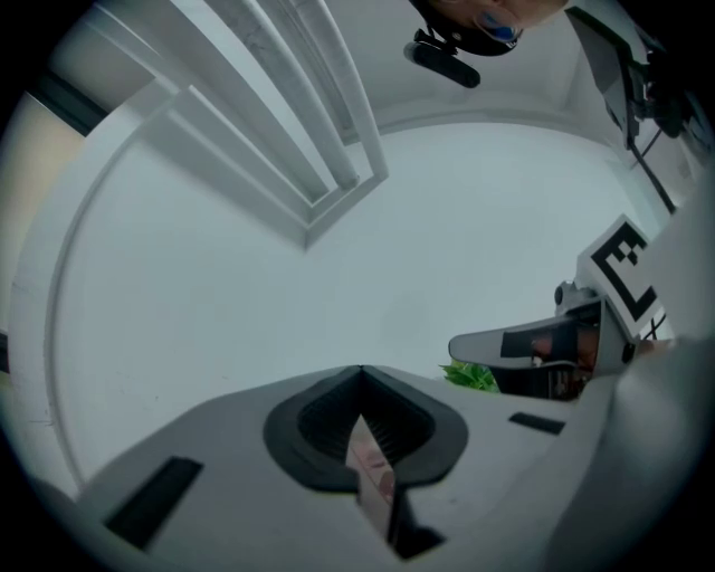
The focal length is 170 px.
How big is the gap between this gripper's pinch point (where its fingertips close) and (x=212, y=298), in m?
0.599

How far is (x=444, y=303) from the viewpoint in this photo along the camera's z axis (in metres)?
0.637

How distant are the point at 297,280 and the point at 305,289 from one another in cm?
6.7

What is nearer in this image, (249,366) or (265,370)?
(249,366)

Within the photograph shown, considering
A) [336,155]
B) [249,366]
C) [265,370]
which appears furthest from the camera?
[336,155]

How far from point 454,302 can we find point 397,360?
1.079 feet

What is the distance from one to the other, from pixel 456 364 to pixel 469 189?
0.828 meters

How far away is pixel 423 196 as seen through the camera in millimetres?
785

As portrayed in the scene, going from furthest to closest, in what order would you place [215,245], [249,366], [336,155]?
[336,155] → [249,366] → [215,245]

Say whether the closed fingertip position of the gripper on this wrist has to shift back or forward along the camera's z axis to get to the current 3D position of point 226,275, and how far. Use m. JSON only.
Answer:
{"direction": "forward", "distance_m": 0.393}

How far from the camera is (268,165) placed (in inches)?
26.65

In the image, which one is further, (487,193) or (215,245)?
(487,193)

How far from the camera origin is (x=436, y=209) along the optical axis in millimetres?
746

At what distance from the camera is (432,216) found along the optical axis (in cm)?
74.3

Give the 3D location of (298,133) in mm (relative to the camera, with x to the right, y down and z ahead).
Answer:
(-320, -793, 674)

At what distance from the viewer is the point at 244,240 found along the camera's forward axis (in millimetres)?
577

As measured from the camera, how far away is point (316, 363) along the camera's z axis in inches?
29.64

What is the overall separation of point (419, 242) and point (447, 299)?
0.284m

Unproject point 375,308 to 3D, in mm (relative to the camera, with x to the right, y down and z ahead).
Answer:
(69, 105, 727)

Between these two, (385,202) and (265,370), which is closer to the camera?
(265,370)

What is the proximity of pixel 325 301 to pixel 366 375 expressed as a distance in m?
0.742

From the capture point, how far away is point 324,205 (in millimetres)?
998

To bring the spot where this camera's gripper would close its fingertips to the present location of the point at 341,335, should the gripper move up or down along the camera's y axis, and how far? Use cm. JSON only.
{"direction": "down", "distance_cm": 17.9}

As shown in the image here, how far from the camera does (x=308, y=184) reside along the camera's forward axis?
37.41 inches

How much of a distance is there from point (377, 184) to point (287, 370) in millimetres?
1118

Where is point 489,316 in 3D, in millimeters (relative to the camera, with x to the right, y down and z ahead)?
(510, 125, 561)

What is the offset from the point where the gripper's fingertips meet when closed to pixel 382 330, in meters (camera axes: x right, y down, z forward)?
(0.087, 0.138, 0.584)
